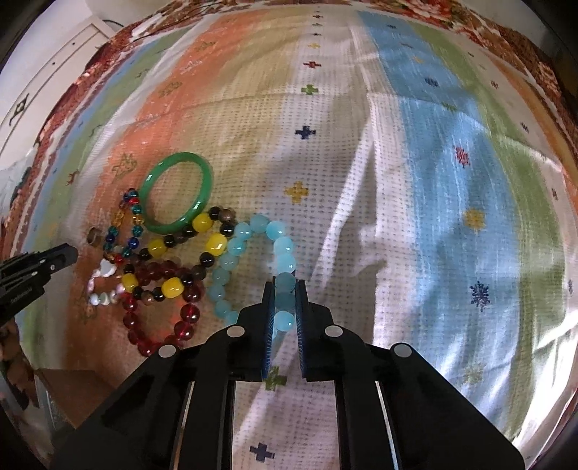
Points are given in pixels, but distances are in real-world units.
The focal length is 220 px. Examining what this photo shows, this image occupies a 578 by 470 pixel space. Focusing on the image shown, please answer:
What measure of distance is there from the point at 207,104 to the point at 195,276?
6.93 inches

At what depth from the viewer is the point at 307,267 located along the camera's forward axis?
0.425ft

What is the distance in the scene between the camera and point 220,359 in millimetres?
59

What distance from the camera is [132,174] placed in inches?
6.95

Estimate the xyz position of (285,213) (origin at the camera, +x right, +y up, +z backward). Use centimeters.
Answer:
(-0.1, 1.5, -14.1)

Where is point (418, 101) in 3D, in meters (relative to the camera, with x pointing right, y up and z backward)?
(0.126, 0.131, -0.159)

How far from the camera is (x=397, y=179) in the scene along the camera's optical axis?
13.9 centimetres

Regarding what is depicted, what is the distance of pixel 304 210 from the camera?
0.140 metres

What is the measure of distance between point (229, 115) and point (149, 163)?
3.54 inches

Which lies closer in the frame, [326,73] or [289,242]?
[289,242]

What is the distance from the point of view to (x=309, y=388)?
102 mm

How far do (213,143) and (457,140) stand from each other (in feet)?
0.715

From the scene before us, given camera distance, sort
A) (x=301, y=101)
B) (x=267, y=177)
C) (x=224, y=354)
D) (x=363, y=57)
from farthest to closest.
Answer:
(x=363, y=57) > (x=301, y=101) > (x=267, y=177) > (x=224, y=354)

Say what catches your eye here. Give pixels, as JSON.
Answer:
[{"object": "pale-blue bead bracelet", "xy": [253, 260]}, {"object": "bangle", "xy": [177, 193]}]

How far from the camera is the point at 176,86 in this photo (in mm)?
220

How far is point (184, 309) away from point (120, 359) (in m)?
0.088

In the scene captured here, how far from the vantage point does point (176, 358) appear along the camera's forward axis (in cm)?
5.8

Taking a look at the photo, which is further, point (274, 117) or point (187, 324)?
point (274, 117)
